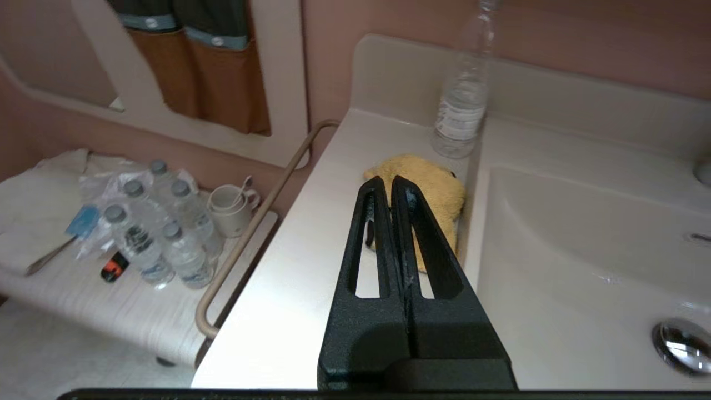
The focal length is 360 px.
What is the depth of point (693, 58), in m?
0.45
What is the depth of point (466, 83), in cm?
48.0
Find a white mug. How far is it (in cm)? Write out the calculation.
Position in the image: (233, 203)
Opposite edges: (218, 230), (240, 188)
Size in pixels = √((240 - 218)² + (230 - 188)²) = 47 px
True size ≈ 11.9 cm
Distance from the camera = focal length · true size / size in pixels = 360 · 11.9 / 47 = 91.1 cm
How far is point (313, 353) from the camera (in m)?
0.35
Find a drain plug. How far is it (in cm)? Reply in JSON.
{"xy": [680, 338], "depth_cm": 41.2}
